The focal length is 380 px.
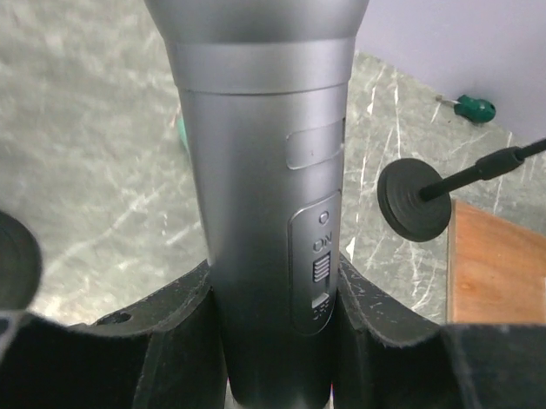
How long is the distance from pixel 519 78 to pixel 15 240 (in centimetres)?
61.9

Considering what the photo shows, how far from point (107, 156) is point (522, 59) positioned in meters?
0.524

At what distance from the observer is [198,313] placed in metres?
0.086

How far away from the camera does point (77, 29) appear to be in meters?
0.377

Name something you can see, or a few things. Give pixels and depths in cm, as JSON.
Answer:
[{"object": "silver microphone", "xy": [256, 170], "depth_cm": 7.4}]

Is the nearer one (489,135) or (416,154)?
(416,154)

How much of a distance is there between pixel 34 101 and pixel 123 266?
6.54 inches

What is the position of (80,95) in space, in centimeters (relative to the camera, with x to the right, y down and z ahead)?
(-17.8, -10.1, 35.9)

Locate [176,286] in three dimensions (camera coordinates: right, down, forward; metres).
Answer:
(-0.025, 0.022, 0.099)

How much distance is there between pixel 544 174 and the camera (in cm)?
60.0

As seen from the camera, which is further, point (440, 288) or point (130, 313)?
point (440, 288)

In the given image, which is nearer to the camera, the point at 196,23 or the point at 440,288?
the point at 196,23

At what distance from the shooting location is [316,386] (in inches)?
4.13

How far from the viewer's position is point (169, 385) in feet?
0.220

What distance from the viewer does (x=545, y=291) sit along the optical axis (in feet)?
1.637

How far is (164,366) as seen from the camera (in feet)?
0.213

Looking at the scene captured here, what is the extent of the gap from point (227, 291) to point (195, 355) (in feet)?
0.054

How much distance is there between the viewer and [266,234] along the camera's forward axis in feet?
0.266
